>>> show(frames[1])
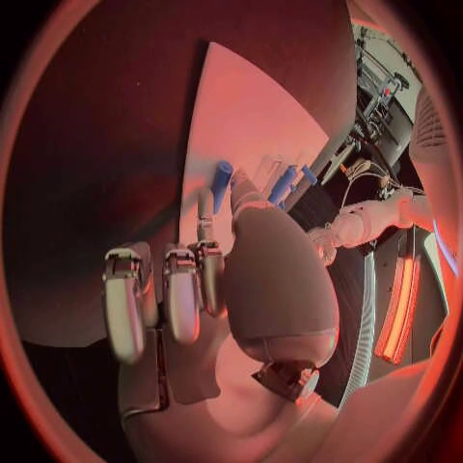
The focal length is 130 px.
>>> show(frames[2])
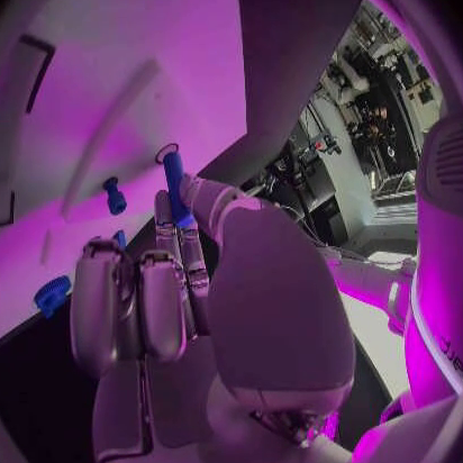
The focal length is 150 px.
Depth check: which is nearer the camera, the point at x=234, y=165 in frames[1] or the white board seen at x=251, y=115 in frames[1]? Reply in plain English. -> Pretty sure it's the white board seen at x=251, y=115 in frames[1].
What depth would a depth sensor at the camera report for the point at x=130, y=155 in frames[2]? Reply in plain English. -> The point at x=130, y=155 in frames[2] sits about 88 mm away.
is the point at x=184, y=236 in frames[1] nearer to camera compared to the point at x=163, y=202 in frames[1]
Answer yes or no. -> no
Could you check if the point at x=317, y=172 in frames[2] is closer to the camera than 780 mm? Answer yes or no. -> no
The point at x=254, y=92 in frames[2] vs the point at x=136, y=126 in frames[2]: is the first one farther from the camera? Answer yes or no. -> yes
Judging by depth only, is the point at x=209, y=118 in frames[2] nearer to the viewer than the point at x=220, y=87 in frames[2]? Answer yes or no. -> no
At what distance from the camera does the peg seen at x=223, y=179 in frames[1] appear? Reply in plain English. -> I'd say 116 mm.
